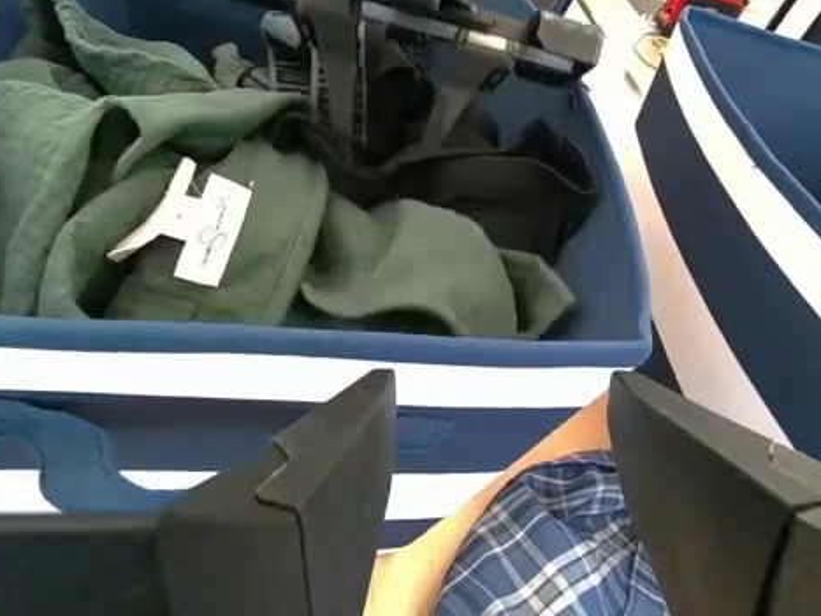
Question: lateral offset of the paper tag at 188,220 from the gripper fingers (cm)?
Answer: 11.3 cm to the left.

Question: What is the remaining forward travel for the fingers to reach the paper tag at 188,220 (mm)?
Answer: Around 118 mm forward.

